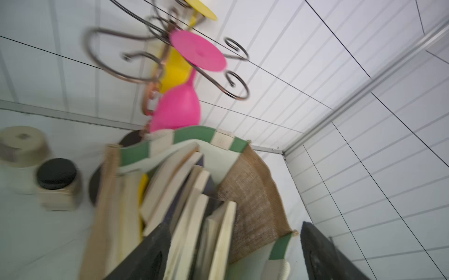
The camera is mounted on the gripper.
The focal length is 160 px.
(1) How far forward until the jaws are level with the books at (x=189, y=218)?
[A] 4.1 cm
[B] 7.7 cm
[C] 2.2 cm
Solution: [B]
(2) Lateral shift needed to align the end effector with the black-lidded jar at (x=58, y=184)?
[A] left 25.5 cm
[B] right 25.5 cm
Solution: [A]
(3) Lateral offset, tool tip to the books at (x=189, y=218)?
[A] right 5.6 cm
[B] left 5.6 cm
Solution: [B]
(4) Moving forward 6 cm along where it's aimed, does the hand stay short of the black-lidded jar at (x=58, y=184)?
[A] No
[B] Yes
Solution: [B]
